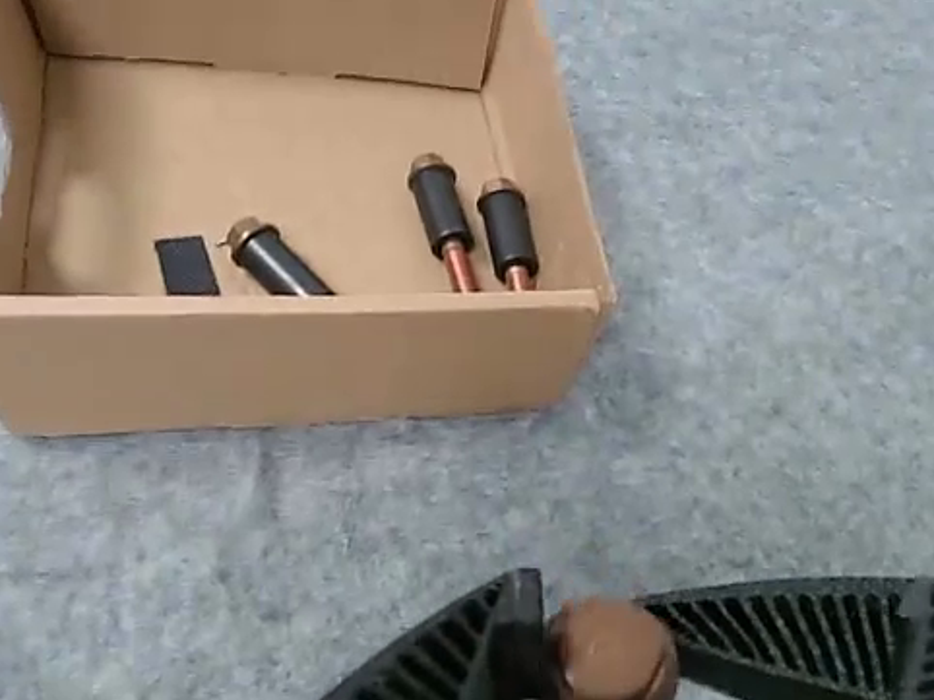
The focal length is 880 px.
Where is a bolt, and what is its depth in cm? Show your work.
Position in the image: (609, 671)
Edge pixels: (552, 664), (675, 691)
Size in the image = √((675 − 552)² + (691 − 664)²) = 126 px
Real size ≈ 1.8 cm
Distance from the camera = focal length × real size / size in the image = 880 × 1.8 / 126 = 12.6 cm
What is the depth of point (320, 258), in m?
0.340
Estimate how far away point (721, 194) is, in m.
0.424
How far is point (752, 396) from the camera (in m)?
0.365
